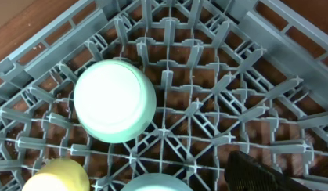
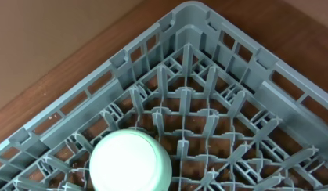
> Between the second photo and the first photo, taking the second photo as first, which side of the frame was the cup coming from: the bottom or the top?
the bottom
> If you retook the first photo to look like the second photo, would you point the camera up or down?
up
